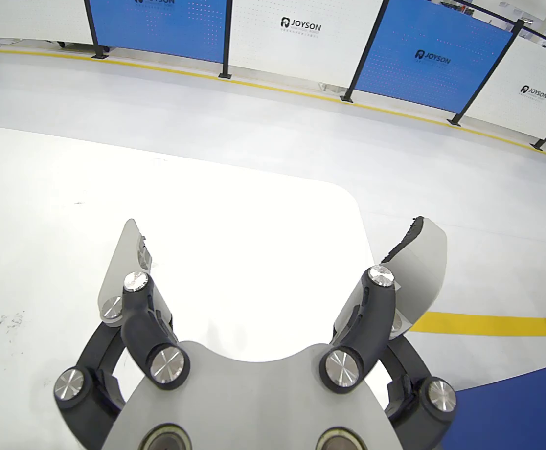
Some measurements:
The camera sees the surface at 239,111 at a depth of 198.3 cm.
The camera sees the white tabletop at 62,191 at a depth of 32.3 cm.
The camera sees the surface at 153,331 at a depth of 7.1 cm.
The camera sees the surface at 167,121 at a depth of 167.2 cm.
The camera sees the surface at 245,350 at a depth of 24.1 cm.
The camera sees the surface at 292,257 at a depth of 32.1 cm.
